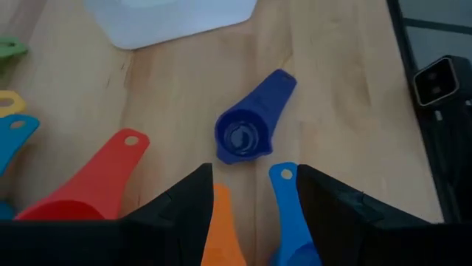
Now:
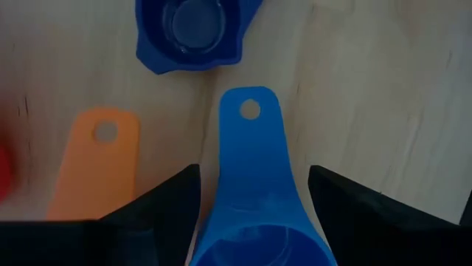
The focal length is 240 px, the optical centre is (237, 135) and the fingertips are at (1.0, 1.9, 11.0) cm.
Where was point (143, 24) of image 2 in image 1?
[218, 137]
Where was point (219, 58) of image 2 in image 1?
[260, 152]
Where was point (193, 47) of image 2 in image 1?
[242, 149]
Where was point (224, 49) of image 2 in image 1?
[262, 147]
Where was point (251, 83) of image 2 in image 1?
[284, 161]
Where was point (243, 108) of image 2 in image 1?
[282, 174]
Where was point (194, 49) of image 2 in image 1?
[243, 150]
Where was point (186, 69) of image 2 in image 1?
[244, 160]
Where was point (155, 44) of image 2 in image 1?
[224, 148]
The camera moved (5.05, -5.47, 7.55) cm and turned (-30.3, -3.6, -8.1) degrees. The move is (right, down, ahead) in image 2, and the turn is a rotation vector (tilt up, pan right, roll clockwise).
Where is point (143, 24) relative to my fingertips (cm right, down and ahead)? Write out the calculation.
In image 1: (218, 137)
Lens distortion: small
With the camera's turn undone = (218, 137) rotated by (30.3, 3.6, 8.1) degrees = (242, -4)
Shift in x = 242 - 143 = 99 px
Pixels from centre = 242 - 237 = 5 px
Depth = (focal length · move right - pixels from centre · move ahead) / shift = (240 · 5.05 - 5 · 7.55) / 99 = (1212 - 37.75) / 99 = 1174.25 / 99 = 11.9 cm
Right of the camera = (x - centre x) · depth / focal length = (143 - 237) · 11.9 / 240 = -4.7 cm
Down from the camera = (y - centre y) · depth / focal length = (24 - 135) · 11.9 / 240 = -5.5 cm
From the fingertips = (right, down, depth) - fingertips = (-4.7, -5.5, 11.9) - (1.0, 1.9, 11.0) = (-5.7, -7.4, 0.9) cm
Between the fingers? no
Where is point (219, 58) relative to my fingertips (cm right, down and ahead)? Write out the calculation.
In image 1: (260, 152)
Lens distortion: small
With the camera's turn undone = (260, 152) rotated by (30.3, 3.6, 8.1) degrees = (286, 22)
Shift in x = 286 - 219 = 67 px
Pixels from centre = 286 - 237 = 49 px
Depth = (focal length · move right - pixels from centre · move ahead) / shift = (240 · 5.05 - 49 · 7.55) / 67 = (1212 - 369.95) / 67 = 842.05 / 67 = 12.6 cm
Right of the camera = (x - centre x) · depth / focal length = (219 - 237) · 12.6 / 240 = -0.9 cm
Down from the camera = (y - centre y) · depth / focal length = (58 - 135) · 12.6 / 240 = -4.0 cm
From the fingertips = (right, down, depth) - fingertips = (-0.9, -4.0, 12.6) - (1.0, 1.9, 11.0) = (-1.9, -5.9, 1.6) cm
Between the fingers? no
